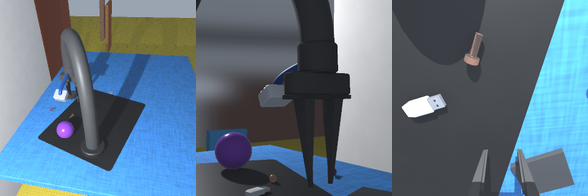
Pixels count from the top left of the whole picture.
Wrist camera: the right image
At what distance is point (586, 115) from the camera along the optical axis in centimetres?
13.9

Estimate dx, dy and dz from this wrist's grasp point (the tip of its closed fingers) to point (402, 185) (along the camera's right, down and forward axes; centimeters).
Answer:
(-12.8, 6.1, 5.5)

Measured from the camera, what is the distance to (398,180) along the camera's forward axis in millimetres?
199

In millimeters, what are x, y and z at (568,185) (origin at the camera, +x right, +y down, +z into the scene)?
(102, 114, 181)

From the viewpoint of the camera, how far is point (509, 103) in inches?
5.44

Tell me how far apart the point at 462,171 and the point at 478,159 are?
30 mm

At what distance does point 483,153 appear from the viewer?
14.2cm

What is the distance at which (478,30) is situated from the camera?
112 mm

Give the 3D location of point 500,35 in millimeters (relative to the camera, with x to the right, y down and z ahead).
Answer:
(9, -48, 112)

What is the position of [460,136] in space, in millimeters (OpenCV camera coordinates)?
(-31, 41, 160)

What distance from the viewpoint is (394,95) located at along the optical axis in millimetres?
141

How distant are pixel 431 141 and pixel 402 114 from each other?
4.0 cm

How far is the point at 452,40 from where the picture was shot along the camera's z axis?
0.381ft

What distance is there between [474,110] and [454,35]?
0.07 meters

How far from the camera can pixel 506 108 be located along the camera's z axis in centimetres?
14.0

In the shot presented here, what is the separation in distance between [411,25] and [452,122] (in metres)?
0.09

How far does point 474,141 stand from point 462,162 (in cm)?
3.5

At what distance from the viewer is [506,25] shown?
0.356 ft

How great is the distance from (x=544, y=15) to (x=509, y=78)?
5.4 cm
